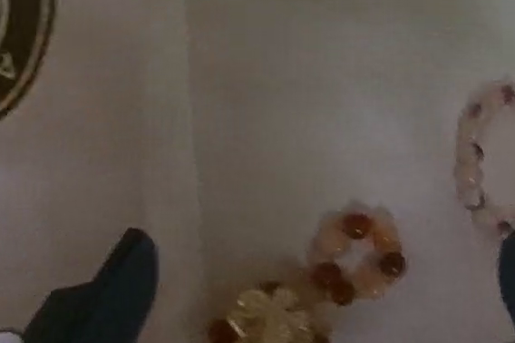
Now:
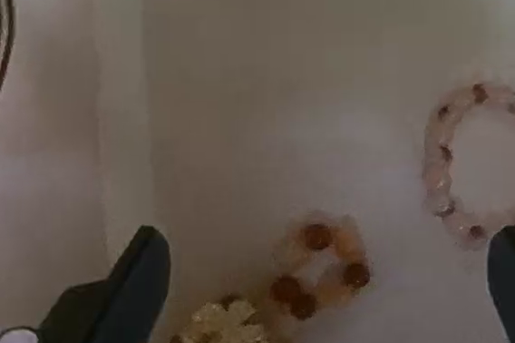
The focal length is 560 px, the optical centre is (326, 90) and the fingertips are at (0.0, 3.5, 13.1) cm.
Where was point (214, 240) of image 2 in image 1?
[256, 226]
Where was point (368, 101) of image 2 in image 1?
[403, 96]
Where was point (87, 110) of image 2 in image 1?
[130, 92]
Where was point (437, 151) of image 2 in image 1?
[469, 148]
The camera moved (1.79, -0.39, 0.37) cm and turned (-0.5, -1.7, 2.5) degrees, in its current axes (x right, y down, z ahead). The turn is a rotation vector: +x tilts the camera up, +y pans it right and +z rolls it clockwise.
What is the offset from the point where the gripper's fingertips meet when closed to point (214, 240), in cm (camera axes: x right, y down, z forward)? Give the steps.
In image 1: (256, 226)
Lens distortion: small
Without the rotation = (256, 226) rotated by (0.5, 1.7, -2.5) degrees = (279, 223)
Parallax in x = 279 - 214 = 65 px
Pixels from centre = 279 - 326 = -47 px
Depth = (focal length * move right - pixels from centre * move ahead) / parallax = (560 * 1.79 - (-47) * 0.37) / 65 = (1002.4 - (-17.39)) / 65 = 1019.79 / 65 = 15.7 cm
Right of the camera ≈ -3.3 cm
Down from the camera ≈ 4.4 cm
Offset = (right, down, depth) - fingertips = (-3.3, 4.4, 15.7) - (0.0, 3.5, 13.1) = (-3.3, 0.9, 2.6) cm
Between the fingers? no
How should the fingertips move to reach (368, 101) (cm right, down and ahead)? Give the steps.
In image 1: (403, 96)
Lens distortion: small
Without the rotation = (403, 96) rotated by (0.5, 1.7, -2.5) degrees = (420, 87)
Parallax in x = 420 - 368 = 52 px
Pixels from centre = 420 - 326 = 94 px
Depth = (focal length * move right - pixels from centre * move ahead) / parallax = (560 * 1.79 - 94 * 0.37) / 52 = (1002.4 - 34.78) / 52 = 967.62 / 52 = 18.6 cm
Right of the camera = (x - centre x) * depth / focal length = (368 - 326) * 18.6 / 560 = 1.4 cm
Down from the camera = (y - centre y) * depth / focal length = (101 - 90) * 18.6 / 560 = 0.4 cm
Offset = (right, down, depth) - fingertips = (1.4, 0.4, 18.6) - (0.0, 3.5, 13.1) = (1.4, -3.1, 5.5) cm
Between the fingers? no
